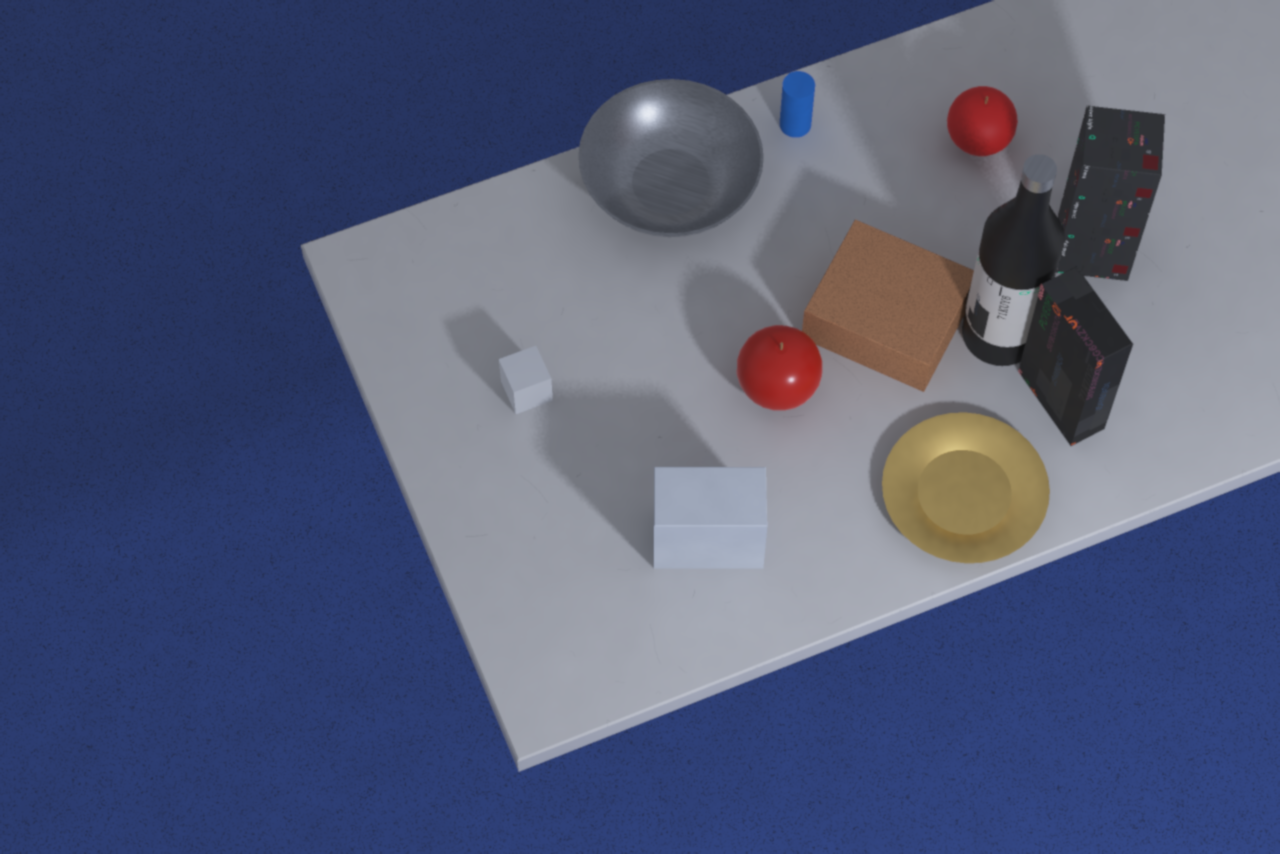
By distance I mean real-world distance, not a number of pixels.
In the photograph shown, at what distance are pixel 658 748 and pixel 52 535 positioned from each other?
0.79 meters

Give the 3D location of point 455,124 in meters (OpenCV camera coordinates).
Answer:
(-0.245, -0.401, 3.541)

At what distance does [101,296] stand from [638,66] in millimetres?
775

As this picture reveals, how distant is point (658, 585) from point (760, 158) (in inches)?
18.05

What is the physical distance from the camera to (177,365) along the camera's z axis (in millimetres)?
3378

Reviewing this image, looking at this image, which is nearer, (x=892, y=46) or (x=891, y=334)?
(x=891, y=334)

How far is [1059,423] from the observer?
2.58m

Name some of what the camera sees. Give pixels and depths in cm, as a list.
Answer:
- box (710, 517): 244.6 cm

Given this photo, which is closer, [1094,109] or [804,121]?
[1094,109]

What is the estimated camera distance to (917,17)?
3.62 meters

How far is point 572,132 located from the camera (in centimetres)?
353.5

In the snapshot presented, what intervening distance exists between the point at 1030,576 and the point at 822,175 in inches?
28.98

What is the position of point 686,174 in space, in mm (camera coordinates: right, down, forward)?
(47, -258, 2723)

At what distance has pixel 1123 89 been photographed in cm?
277.4

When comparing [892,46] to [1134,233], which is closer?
[1134,233]

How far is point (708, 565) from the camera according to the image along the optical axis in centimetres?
252.1

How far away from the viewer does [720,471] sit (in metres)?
2.47

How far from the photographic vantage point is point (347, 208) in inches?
137.11
